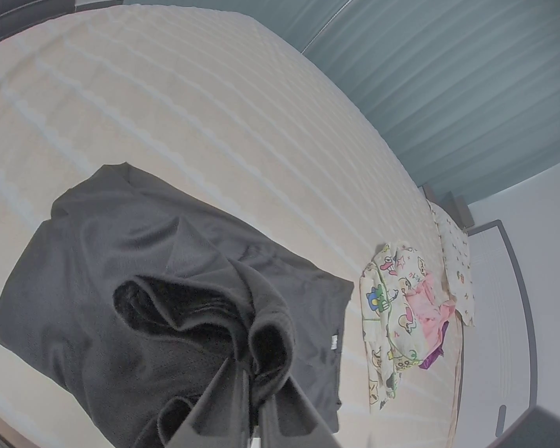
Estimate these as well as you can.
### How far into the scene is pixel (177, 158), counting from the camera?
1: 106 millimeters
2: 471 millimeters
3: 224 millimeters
3

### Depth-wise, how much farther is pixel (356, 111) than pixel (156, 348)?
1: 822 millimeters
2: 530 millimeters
1

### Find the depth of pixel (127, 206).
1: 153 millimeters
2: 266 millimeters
1

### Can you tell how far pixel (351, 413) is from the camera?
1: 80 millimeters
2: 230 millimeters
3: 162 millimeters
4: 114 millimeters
2

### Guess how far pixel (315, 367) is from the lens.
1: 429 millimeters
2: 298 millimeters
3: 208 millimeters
3

